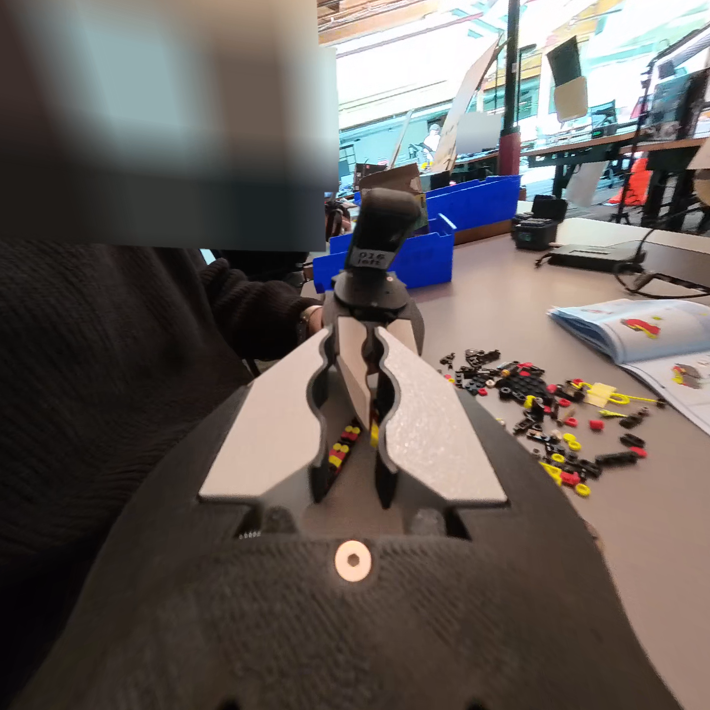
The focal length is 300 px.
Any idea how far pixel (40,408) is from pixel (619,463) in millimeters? about 390 millimetres
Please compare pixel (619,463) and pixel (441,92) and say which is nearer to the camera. pixel (619,463)
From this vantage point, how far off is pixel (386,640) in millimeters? about 42 millimetres
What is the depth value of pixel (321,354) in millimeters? about 111 millimetres
